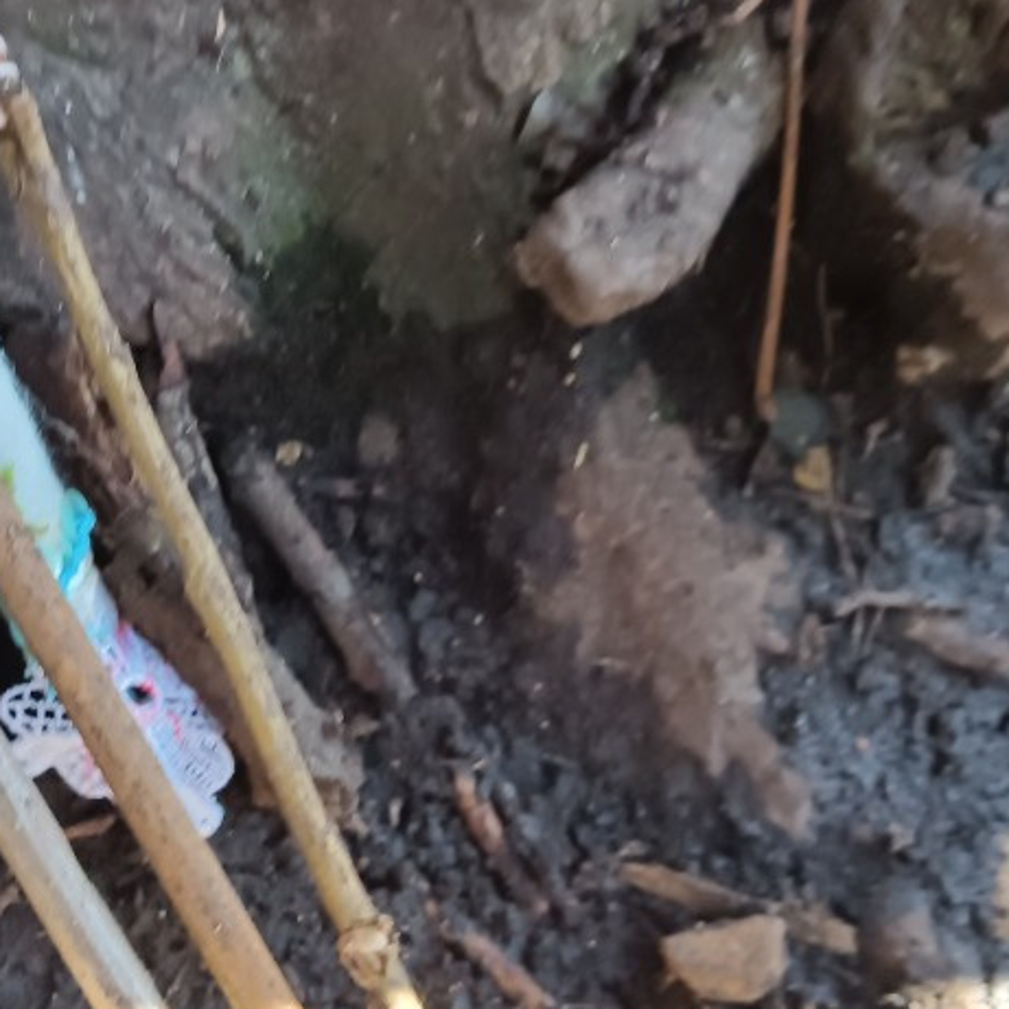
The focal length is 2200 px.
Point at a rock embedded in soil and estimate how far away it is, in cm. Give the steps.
Location: (659, 189)
Edge pixels: (554, 309), (771, 58)
Size in pixels = sqrt((771 - 554)^2 + (309 - 58)^2) = 332 px
True size ≈ 5.6 cm
Depth = focal length * true size / size in pixels = 2200 * 5.6 / 332 = 37.1 cm
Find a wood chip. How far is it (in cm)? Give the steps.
Location: (738, 902)
Edge pixels: (622, 872), (859, 940)
Size in pixels = sqrt((859 - 622)^2 + (940 - 872)^2) = 247 px
True size ≈ 4.4 cm
Depth = focal length * true size / size in pixels = 2200 * 4.4 / 247 = 39.2 cm
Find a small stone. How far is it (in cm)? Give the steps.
Location: (729, 959)
Edge pixels: (664, 964), (786, 953)
Size in pixels = sqrt((786 - 664)^2 + (964 - 953)^2) = 122 px
True size ≈ 2.2 cm
Depth = focal length * true size / size in pixels = 2200 * 2.2 / 122 = 39.7 cm
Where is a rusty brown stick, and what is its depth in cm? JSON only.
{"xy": [786, 174], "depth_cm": 39.2}
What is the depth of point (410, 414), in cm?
41.6
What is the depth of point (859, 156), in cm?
38.7
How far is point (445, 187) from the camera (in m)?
0.397
